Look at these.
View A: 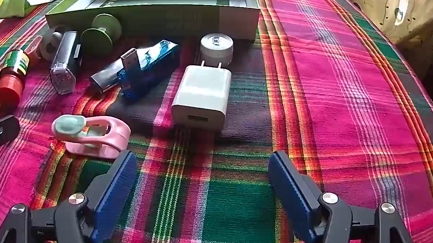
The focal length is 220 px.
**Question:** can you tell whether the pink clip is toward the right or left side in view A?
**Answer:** left

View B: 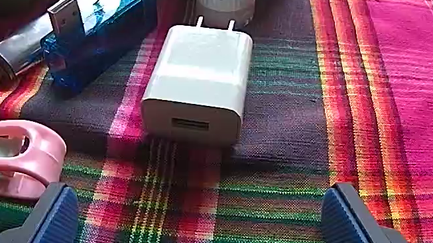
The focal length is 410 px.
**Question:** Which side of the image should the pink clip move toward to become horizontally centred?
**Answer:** right

